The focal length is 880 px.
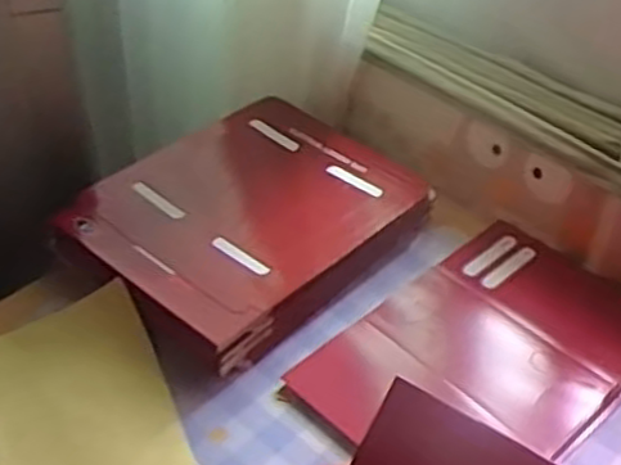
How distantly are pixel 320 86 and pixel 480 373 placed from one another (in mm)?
319

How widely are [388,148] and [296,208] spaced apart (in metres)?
0.145

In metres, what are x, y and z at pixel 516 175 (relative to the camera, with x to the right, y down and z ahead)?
(0.175, -0.049, 0.739)

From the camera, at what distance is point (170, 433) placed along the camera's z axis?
0.599 metres

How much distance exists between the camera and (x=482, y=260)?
729 mm

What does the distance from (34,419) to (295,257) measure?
23.6cm

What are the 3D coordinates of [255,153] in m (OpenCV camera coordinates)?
(-0.050, -0.072, 0.804)

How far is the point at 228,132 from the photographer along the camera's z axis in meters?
0.809

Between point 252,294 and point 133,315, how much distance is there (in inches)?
3.73

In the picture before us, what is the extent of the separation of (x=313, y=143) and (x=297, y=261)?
0.123 metres

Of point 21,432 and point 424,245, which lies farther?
point 424,245

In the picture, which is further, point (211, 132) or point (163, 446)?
point (211, 132)

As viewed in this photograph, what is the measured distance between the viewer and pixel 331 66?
2.704ft

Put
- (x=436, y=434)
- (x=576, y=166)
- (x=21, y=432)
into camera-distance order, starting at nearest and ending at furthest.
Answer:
(x=436, y=434)
(x=21, y=432)
(x=576, y=166)

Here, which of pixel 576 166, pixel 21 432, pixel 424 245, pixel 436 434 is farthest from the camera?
pixel 424 245

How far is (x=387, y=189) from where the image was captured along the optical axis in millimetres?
764

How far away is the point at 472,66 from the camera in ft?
2.542

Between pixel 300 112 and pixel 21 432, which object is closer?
pixel 21 432

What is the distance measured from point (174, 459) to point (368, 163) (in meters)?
0.336

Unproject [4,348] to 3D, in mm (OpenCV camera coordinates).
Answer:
(-218, 83, 634)

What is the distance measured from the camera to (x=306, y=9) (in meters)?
0.794

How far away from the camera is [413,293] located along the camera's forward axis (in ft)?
2.300

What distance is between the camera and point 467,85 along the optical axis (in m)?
0.744
